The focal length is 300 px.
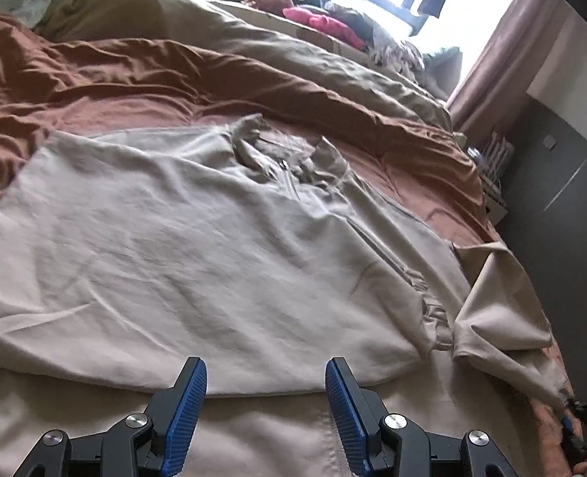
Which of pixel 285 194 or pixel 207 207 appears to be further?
pixel 285 194

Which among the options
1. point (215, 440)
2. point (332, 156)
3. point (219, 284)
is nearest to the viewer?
point (215, 440)

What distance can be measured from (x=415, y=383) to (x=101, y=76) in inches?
26.56

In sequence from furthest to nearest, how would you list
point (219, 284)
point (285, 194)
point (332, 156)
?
point (332, 156), point (285, 194), point (219, 284)

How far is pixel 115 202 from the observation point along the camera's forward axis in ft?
0.767

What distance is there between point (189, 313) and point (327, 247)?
157 mm

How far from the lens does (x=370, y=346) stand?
0.746 ft

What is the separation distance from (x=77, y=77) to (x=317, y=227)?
0.526m

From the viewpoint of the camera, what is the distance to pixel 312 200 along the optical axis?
0.368m

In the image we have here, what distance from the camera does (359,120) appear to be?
0.615 metres

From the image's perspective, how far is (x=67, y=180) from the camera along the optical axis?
228 mm

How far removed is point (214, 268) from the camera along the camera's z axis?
0.756 feet

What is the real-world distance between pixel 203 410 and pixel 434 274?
0.339 m

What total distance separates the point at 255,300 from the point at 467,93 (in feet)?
5.596

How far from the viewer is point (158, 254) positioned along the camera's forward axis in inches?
8.55

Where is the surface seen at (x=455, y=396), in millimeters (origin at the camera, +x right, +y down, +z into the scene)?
(175, 154, 242)

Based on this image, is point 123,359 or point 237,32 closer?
point 123,359

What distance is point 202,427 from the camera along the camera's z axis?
14.4 cm

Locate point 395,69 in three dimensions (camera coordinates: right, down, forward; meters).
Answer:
(0.565, -0.934, 1.357)

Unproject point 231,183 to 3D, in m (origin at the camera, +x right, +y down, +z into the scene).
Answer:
(-0.066, -0.061, 0.310)

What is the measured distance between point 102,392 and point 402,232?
0.400 m

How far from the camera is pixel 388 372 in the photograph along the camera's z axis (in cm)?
21.4

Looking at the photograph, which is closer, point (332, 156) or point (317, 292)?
point (317, 292)
